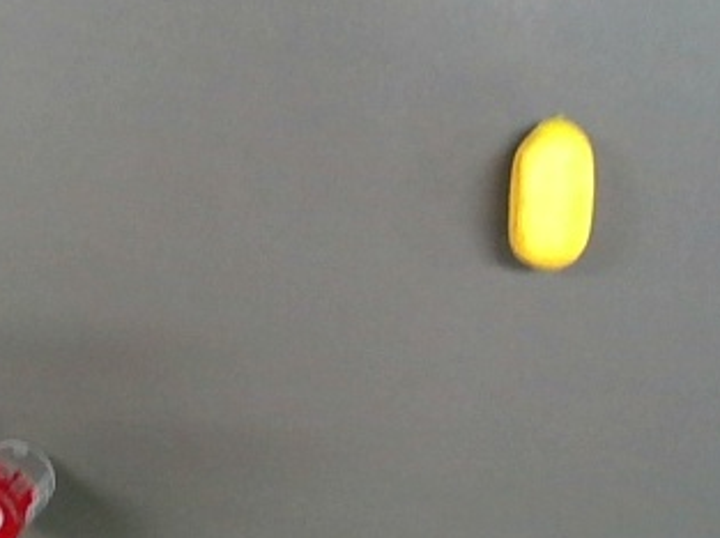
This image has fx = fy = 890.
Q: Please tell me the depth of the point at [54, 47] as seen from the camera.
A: That's 53.0 centimeters.
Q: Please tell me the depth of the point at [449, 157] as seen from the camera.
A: That's 55.0 centimeters.
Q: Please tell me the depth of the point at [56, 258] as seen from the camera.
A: That's 55.5 centimeters.
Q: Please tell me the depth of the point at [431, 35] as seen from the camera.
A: That's 53.6 centimeters.
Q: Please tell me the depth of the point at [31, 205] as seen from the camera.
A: That's 54.8 centimeters.
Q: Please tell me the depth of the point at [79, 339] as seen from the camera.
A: That's 56.5 centimeters.
